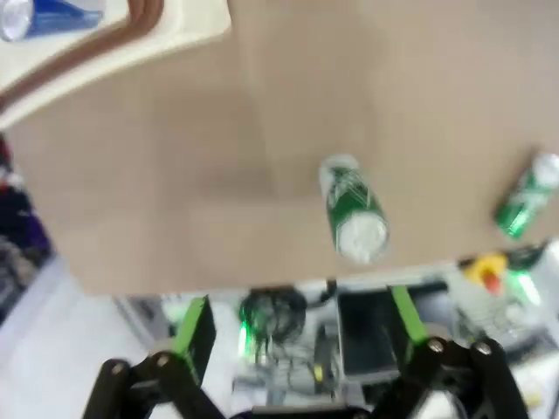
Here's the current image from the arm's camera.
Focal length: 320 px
The distance between the lens and the spot at pixel x=366, y=273 is 45.7 centimeters.
The distance between the lens and the spot at pixel x=118, y=274 is 48.0 centimeters.
The distance between the lens and the spot at pixel x=529, y=336 is 77.9 centimeters.
The distance between the lens and the spot at pixel x=41, y=240 is 127.6 centimeters.
